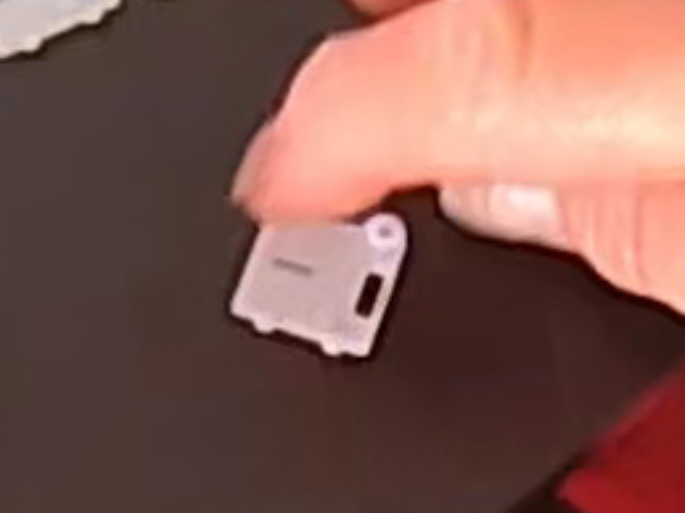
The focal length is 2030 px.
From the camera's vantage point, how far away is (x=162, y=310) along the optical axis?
28.2cm

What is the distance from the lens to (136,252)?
28.5 centimetres

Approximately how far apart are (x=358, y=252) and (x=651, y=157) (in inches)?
2.83

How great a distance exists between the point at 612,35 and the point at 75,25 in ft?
0.34

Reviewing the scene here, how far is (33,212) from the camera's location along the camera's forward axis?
0.29m

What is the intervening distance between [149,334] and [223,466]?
22 millimetres

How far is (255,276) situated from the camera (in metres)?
0.28

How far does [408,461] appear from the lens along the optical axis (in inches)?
10.89

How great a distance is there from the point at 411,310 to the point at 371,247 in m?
0.01

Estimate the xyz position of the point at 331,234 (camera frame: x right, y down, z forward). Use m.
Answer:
(-0.001, -0.003, 0.285)

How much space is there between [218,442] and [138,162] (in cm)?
4.3

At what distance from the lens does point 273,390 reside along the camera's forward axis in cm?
27.7

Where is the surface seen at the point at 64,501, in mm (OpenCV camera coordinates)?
(-38, 34, 278)

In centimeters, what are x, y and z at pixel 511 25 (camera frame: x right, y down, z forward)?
(1.9, -2.5, 22.3)

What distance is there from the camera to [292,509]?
27.3cm

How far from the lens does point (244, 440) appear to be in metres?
0.28

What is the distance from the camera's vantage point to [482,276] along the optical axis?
0.29m

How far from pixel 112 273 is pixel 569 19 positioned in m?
0.09
